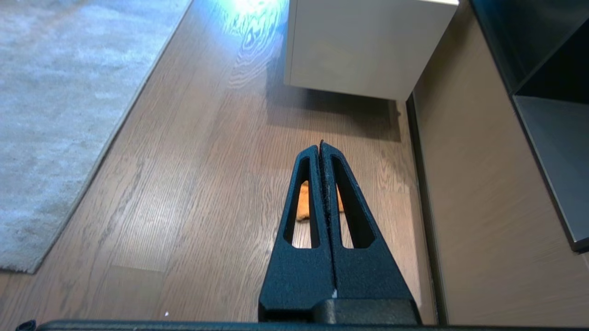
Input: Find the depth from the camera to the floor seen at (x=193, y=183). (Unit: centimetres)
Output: 81.2
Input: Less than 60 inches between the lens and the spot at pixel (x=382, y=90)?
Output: yep
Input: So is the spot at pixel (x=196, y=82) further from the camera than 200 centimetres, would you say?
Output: nope
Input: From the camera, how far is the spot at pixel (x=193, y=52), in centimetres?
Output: 111.6
